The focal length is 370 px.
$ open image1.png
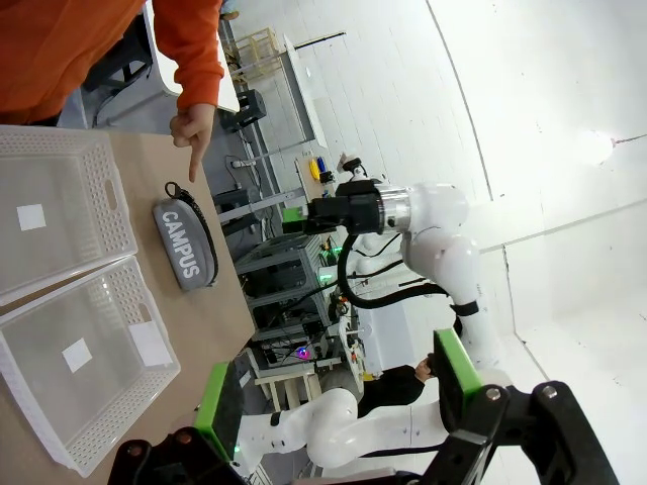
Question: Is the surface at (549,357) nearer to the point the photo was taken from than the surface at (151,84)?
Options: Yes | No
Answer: No

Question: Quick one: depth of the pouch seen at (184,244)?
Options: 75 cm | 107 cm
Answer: 75 cm

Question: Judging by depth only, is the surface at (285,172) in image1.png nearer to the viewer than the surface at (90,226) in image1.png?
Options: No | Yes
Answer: No

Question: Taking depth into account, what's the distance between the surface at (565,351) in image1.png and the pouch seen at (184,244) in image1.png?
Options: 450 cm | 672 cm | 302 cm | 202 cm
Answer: 450 cm

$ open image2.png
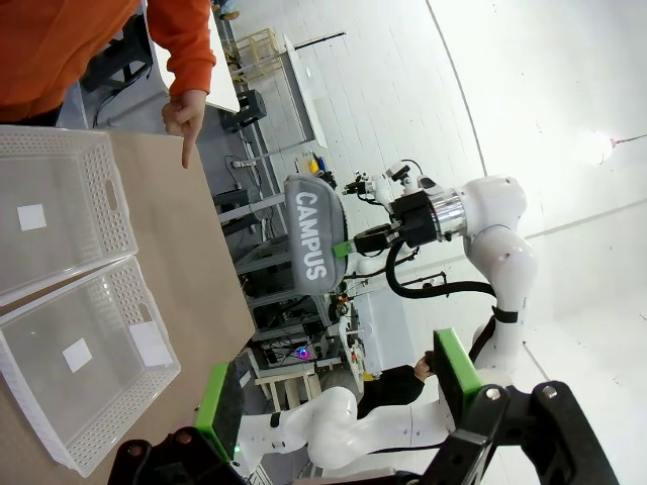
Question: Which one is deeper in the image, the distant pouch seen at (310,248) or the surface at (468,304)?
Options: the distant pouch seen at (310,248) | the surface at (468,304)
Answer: the surface at (468,304)

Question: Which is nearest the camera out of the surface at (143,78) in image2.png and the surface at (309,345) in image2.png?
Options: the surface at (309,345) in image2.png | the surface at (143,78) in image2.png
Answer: the surface at (143,78) in image2.png

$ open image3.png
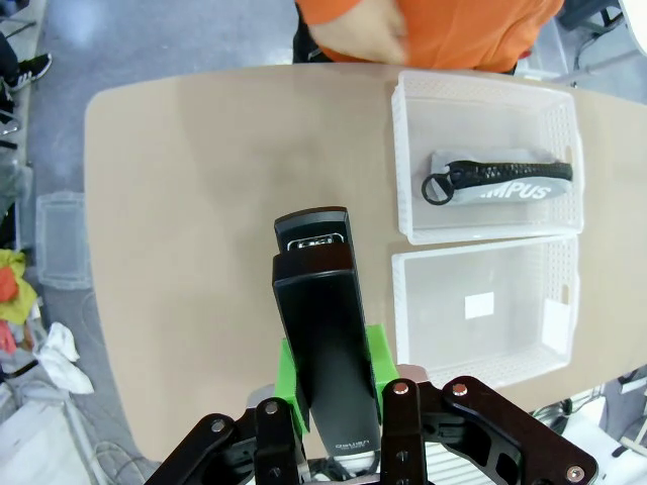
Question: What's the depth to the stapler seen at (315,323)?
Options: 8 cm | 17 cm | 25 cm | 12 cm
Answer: 12 cm

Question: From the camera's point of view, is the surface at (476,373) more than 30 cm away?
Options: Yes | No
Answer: Yes

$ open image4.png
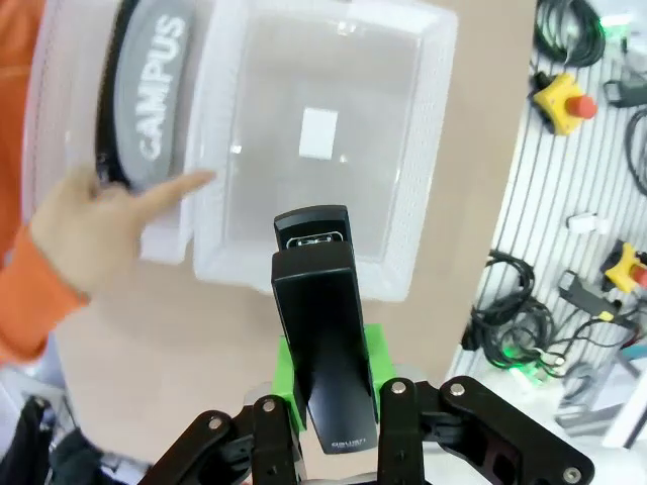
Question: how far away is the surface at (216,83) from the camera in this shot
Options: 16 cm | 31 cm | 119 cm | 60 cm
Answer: 31 cm

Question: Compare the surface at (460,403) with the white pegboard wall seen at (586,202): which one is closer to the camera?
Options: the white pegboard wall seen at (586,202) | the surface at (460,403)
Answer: the surface at (460,403)

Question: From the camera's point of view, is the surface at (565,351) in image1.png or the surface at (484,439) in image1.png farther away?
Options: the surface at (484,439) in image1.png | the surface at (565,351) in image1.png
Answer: the surface at (565,351) in image1.png

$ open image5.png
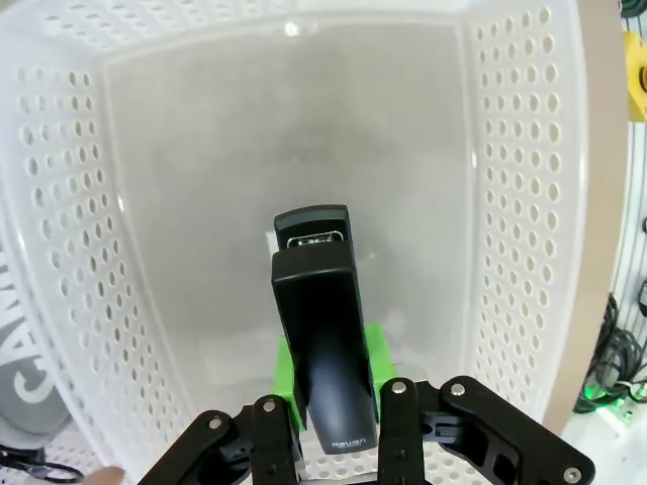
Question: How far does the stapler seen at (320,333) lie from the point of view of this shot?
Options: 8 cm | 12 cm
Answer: 12 cm

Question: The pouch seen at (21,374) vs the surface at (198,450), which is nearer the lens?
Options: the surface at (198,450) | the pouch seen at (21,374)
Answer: the surface at (198,450)

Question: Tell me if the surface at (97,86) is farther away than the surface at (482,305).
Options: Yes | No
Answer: No

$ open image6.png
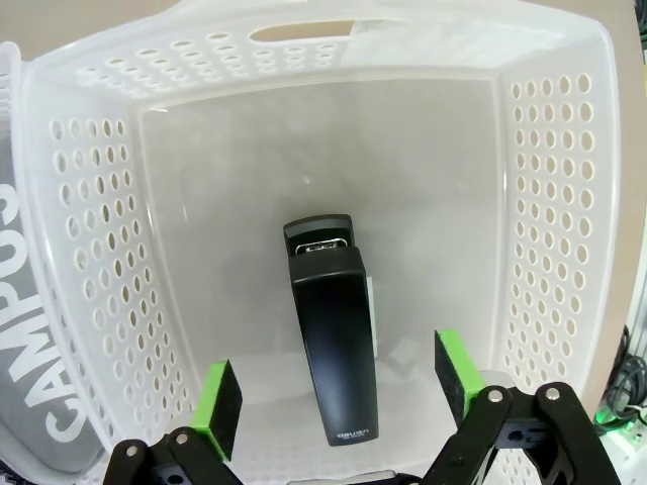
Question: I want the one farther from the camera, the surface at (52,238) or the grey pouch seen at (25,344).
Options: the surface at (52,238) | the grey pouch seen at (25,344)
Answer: the grey pouch seen at (25,344)

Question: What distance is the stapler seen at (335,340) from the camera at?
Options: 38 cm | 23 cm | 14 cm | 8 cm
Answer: 14 cm

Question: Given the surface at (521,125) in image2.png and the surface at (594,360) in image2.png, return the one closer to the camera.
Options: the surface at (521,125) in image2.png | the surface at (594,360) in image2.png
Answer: the surface at (594,360) in image2.png

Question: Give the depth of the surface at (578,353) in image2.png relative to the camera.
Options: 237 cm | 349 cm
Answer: 349 cm

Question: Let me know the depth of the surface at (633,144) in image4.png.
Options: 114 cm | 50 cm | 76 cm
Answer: 50 cm

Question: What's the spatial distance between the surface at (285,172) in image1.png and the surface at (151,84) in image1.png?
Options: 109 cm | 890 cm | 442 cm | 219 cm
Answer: 219 cm

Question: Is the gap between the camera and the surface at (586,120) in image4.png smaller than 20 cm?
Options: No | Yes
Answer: No

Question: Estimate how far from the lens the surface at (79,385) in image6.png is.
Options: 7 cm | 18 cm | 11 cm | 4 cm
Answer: 11 cm

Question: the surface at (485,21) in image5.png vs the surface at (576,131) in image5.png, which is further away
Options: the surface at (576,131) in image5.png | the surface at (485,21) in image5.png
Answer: the surface at (485,21) in image5.png

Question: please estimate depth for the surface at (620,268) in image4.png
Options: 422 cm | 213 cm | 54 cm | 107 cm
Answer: 54 cm

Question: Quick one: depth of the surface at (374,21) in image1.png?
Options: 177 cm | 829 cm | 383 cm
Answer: 383 cm

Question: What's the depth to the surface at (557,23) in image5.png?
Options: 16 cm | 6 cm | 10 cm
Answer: 10 cm

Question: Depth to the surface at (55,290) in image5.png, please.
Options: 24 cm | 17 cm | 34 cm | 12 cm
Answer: 12 cm

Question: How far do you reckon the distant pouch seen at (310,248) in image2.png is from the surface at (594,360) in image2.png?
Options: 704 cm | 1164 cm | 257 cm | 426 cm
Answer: 426 cm

